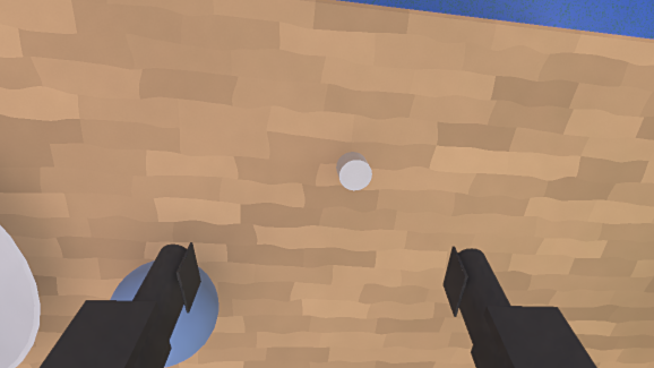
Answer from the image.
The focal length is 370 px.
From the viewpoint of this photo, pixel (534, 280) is 26.2 cm away.
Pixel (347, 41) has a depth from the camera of 18.6 cm.
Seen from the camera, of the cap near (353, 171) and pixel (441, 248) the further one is pixel (441, 248).
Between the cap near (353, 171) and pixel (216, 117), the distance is 7.7 cm.
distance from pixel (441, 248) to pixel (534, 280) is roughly 7.7 cm
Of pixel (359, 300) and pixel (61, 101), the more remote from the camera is pixel (359, 300).
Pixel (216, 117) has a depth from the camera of 19.5 cm.
